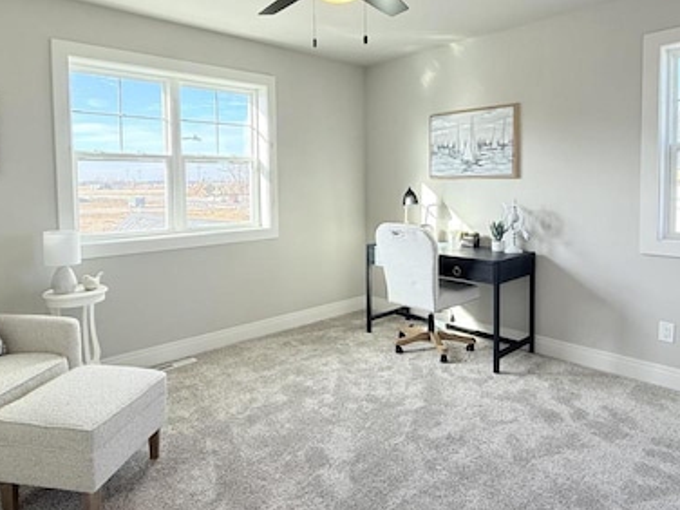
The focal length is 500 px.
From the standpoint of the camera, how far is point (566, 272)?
360cm

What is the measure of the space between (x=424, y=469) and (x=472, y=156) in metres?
2.49

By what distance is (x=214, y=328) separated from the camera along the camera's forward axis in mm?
3905

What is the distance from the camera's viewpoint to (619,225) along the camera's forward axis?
329 cm

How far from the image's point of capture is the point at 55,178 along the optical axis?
9.81ft

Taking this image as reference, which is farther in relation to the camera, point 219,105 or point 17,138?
point 219,105

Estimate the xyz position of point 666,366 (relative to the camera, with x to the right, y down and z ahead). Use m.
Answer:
(1.97, 0.65, 3.22)

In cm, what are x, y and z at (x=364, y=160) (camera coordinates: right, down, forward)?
(23, -95, 488)

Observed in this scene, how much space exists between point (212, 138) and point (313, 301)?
67.8 inches

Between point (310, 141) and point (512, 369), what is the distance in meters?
2.43

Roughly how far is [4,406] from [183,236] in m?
1.75

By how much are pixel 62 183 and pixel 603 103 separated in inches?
137

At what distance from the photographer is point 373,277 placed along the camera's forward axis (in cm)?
500

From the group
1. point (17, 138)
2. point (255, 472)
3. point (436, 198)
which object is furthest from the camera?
point (436, 198)

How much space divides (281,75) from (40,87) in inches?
72.8

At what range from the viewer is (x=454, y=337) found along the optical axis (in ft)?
12.8

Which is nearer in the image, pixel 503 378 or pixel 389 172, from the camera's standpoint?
pixel 503 378

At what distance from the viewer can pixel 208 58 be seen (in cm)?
360

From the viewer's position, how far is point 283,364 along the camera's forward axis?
3.59 metres

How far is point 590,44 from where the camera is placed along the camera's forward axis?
3.24 m

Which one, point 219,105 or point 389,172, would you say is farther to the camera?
point 389,172

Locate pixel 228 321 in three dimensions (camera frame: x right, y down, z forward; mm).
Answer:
(-883, 497, 3996)

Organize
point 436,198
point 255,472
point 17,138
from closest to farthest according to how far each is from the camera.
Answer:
1. point 255,472
2. point 17,138
3. point 436,198
